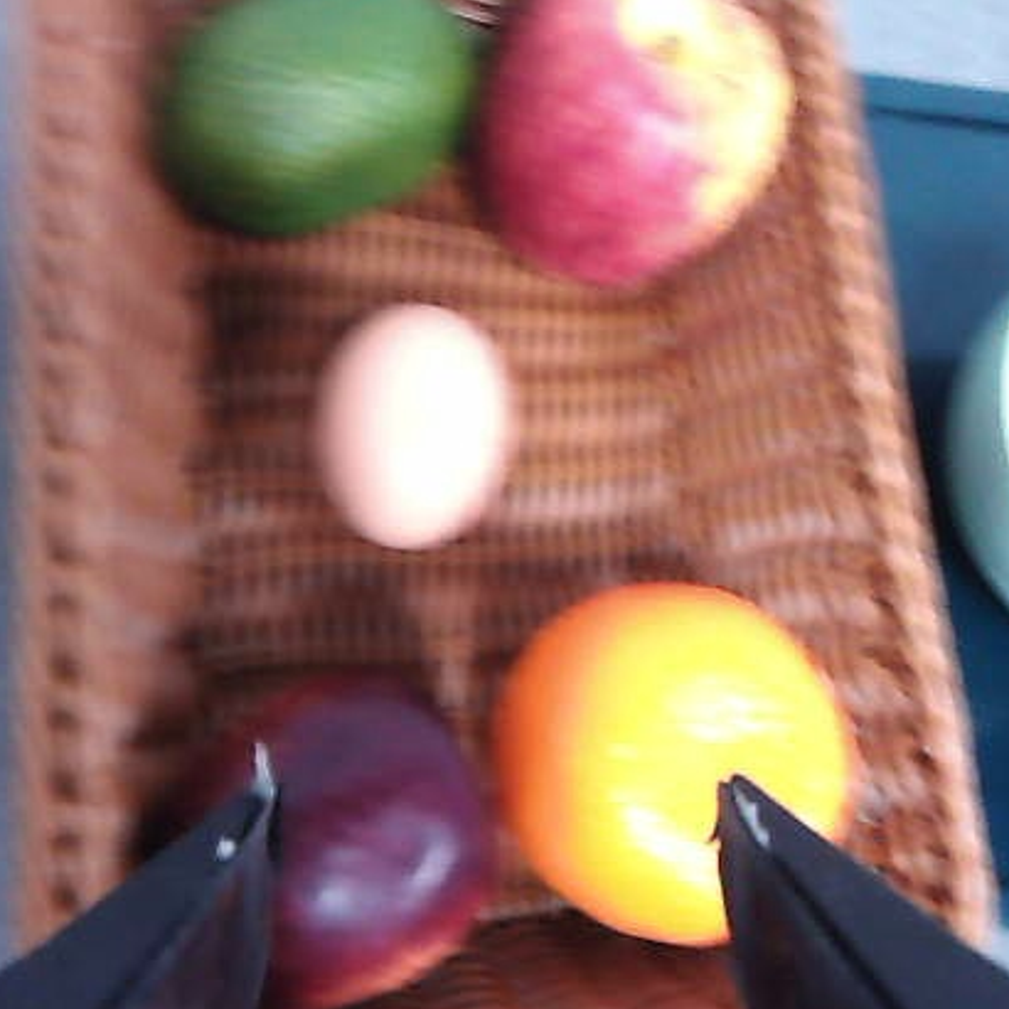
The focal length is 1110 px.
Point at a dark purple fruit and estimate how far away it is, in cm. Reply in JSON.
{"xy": [370, 845], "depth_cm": 20.3}
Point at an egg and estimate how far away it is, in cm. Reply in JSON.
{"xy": [412, 426], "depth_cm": 24.9}
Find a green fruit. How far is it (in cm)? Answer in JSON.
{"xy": [286, 94], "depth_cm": 24.1}
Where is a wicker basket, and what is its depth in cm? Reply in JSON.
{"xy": [99, 449], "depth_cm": 21.3}
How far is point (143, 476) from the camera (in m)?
0.23
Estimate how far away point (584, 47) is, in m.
0.25
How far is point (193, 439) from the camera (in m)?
0.27
